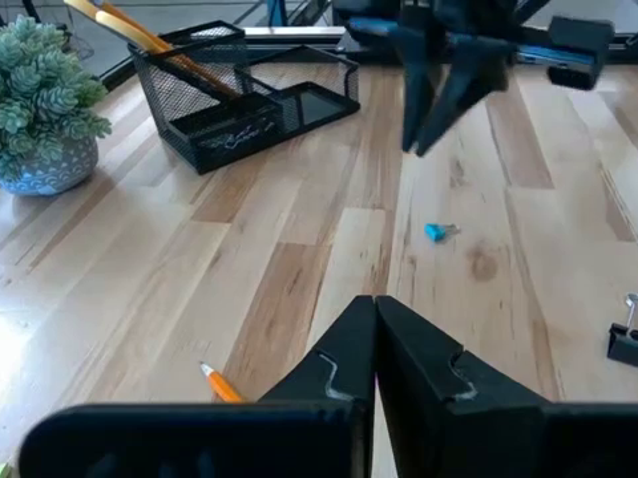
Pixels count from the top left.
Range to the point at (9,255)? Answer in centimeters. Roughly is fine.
Roughly 35 centimeters.

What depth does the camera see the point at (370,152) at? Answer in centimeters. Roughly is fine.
It's 43 centimeters away.

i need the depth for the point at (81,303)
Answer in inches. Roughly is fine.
Looks like 12 inches.

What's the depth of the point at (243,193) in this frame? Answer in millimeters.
Estimated at 392 millimeters.

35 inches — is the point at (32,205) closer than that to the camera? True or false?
true

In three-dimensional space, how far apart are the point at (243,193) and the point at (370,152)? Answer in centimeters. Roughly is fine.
Somewhere around 13 centimeters.

